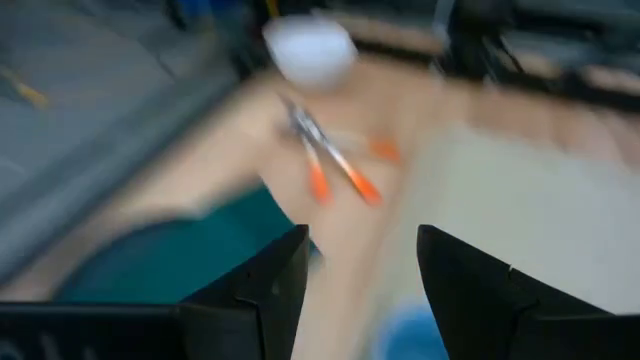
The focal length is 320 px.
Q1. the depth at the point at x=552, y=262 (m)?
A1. approx. 0.370 m

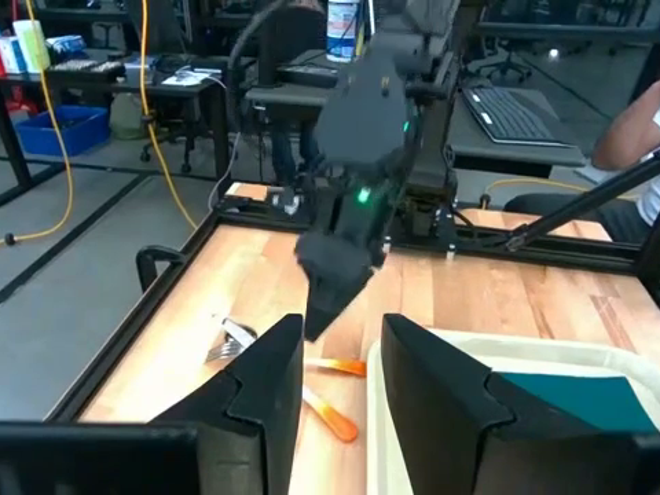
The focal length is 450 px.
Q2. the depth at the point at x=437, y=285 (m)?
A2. approx. 0.709 m

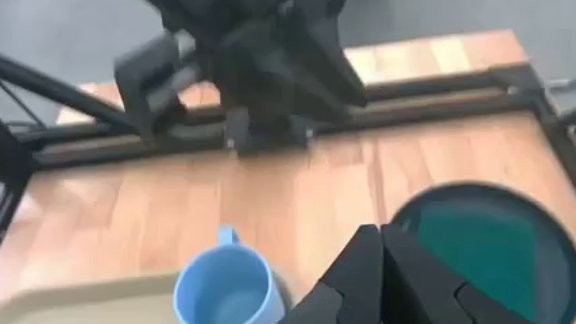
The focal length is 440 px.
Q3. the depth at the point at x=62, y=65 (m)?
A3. approx. 2.276 m

